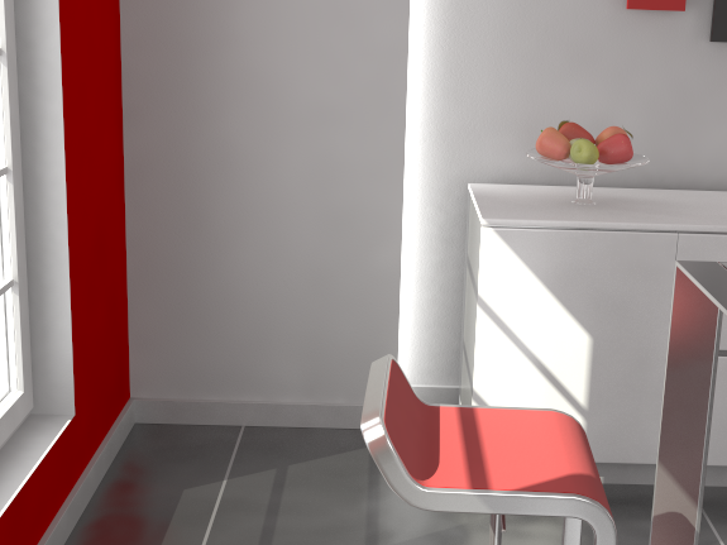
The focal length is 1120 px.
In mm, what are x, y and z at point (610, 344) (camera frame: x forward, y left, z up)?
(3462, -768, -224)

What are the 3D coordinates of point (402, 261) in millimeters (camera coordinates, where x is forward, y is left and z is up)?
(4114, -145, 42)

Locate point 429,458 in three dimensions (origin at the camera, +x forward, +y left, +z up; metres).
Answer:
(2.00, -0.12, -0.33)

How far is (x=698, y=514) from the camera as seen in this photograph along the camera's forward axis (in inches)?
98.2

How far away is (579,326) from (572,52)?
1050mm

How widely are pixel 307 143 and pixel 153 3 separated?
677 millimetres

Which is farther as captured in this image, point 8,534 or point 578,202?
point 578,202

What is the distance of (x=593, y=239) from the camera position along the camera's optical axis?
3378mm

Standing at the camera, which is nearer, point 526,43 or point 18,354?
point 18,354

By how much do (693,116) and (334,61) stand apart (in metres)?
1.30

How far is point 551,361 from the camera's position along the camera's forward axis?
11.4ft

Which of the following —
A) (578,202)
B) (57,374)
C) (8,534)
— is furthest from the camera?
(578,202)

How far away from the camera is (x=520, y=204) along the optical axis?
360 centimetres

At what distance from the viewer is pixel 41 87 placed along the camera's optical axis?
3.09 metres

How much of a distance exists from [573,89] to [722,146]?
0.58 m

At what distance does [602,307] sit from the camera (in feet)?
11.3

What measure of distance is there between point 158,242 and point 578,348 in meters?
1.48

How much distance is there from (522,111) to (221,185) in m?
1.09

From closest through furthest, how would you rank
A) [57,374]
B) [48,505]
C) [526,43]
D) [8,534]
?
[8,534]
[48,505]
[57,374]
[526,43]

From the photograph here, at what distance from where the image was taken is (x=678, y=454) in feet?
8.15

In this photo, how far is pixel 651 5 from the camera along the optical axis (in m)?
3.80

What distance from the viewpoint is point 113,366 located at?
378 centimetres

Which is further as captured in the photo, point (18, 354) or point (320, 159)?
point (320, 159)
